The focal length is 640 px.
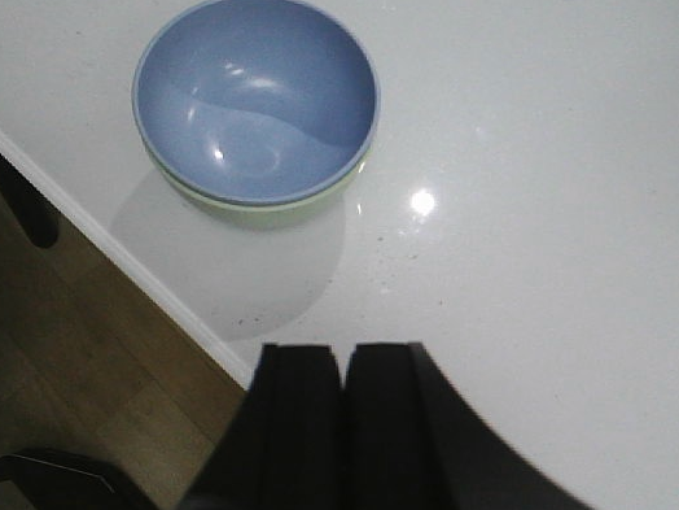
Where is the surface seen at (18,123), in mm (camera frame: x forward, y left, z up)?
(411, 208, 85)

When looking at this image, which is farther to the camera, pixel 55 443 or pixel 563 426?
pixel 55 443

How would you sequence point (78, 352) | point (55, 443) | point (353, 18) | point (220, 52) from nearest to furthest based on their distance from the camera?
point (220, 52) → point (353, 18) → point (55, 443) → point (78, 352)

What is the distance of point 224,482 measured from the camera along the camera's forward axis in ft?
0.261

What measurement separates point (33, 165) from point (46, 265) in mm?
869

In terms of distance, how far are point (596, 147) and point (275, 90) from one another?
0.223 meters

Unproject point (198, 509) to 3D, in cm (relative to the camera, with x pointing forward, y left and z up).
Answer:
(7.5, 1.6, -2.9)

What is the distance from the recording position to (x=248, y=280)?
0.373 metres

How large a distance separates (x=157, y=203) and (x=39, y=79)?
0.428 ft

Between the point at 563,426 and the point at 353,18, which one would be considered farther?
the point at 353,18

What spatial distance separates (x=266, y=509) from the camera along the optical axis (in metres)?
0.075

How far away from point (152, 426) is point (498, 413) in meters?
0.847

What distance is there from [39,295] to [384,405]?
120.1 cm

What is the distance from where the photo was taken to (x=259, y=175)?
1.275 ft

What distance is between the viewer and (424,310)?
1.225 ft

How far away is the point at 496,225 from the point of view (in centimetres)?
40.4

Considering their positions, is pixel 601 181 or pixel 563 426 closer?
pixel 563 426

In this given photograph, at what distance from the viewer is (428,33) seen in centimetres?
47.7

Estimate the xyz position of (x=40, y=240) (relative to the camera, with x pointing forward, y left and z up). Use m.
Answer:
(1.179, 0.551, 0.027)

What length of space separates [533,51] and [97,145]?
320mm

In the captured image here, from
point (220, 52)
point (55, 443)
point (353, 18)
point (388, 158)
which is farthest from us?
point (55, 443)

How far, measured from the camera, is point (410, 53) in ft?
1.528

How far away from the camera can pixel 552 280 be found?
1.276ft
